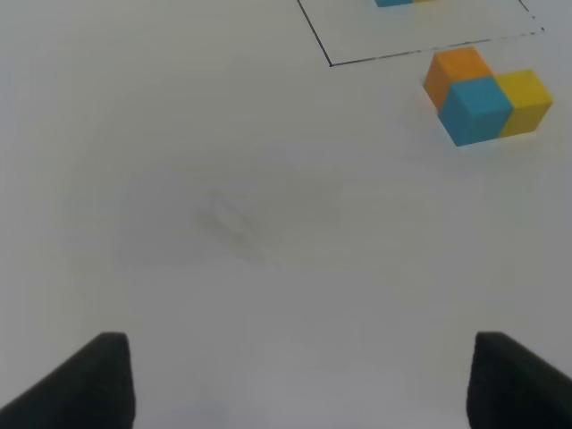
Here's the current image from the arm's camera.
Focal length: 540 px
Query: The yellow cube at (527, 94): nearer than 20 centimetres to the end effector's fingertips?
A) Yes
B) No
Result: B) No
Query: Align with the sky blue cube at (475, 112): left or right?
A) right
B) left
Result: A) right
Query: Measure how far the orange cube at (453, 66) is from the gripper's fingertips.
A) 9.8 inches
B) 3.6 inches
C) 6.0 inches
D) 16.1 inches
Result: D) 16.1 inches
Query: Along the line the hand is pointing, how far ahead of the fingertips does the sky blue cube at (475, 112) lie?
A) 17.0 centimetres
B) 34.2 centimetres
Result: B) 34.2 centimetres
